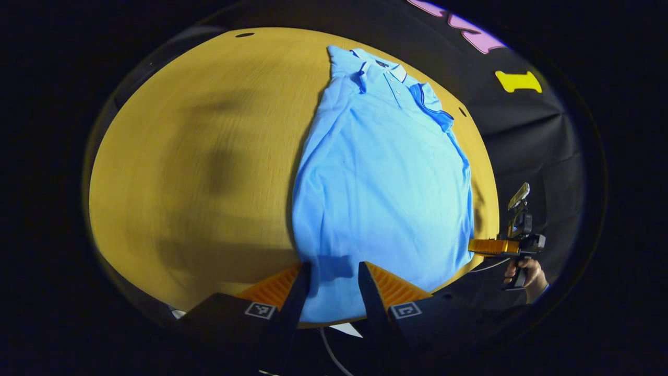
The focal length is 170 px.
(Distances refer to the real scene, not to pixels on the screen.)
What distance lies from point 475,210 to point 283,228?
1.307ft

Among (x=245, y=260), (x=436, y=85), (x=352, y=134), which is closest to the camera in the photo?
(x=245, y=260)

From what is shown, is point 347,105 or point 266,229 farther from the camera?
point 347,105

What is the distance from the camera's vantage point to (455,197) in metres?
0.245

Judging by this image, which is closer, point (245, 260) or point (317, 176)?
point (245, 260)

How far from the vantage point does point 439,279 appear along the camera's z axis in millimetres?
193

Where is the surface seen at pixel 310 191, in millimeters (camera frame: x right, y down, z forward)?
(-21, 0, 145)

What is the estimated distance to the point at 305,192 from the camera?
0.143 metres

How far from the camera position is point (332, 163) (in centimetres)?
16.3

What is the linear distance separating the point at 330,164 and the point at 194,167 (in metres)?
0.133

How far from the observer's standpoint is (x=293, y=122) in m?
0.160

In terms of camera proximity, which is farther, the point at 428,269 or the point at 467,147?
the point at 467,147

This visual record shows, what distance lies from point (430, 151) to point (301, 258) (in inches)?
10.29

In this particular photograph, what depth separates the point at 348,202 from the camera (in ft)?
0.525

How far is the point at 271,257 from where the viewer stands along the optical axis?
12.3 cm

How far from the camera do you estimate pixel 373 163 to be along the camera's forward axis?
0.183 m

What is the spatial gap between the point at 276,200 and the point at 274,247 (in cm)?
4.5

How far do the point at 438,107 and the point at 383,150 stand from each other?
29.0cm

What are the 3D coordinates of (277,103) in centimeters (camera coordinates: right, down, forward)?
(-6.5, -11.4, 15.9)

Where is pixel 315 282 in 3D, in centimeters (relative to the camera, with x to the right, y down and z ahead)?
(-1.6, 9.3, 12.9)

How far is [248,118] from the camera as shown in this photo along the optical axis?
14.3cm

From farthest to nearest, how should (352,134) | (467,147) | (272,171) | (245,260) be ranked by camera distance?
(467,147), (352,134), (272,171), (245,260)
